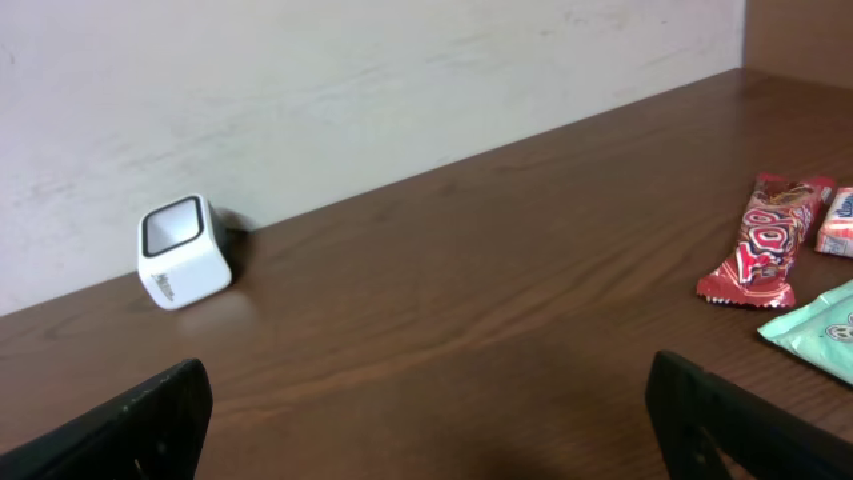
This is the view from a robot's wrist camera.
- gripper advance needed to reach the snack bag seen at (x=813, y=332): 12.8 centimetres
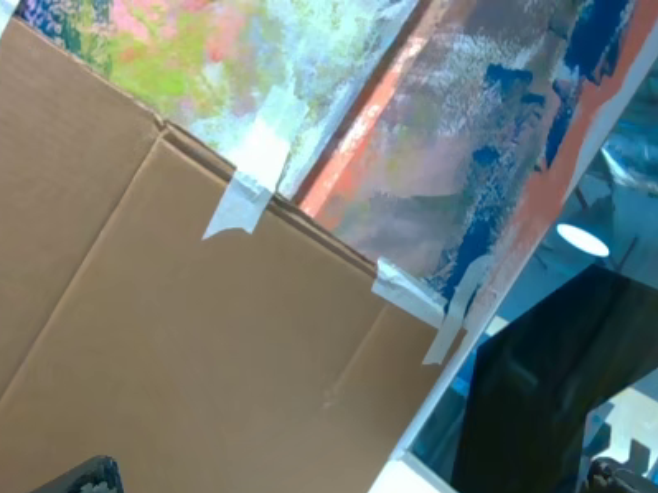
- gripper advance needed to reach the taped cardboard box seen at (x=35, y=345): 32.0 centimetres
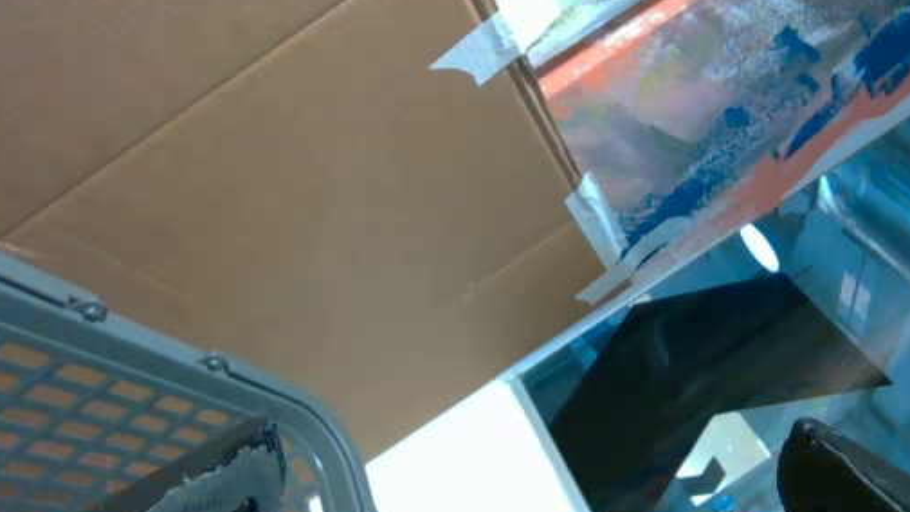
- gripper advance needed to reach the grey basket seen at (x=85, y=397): 23.0 centimetres
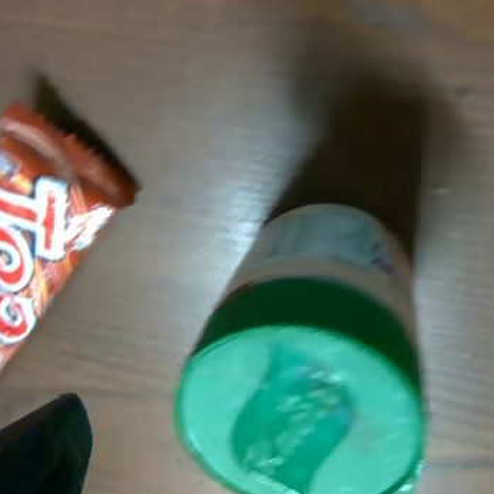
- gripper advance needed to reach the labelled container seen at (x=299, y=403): 1.8 centimetres
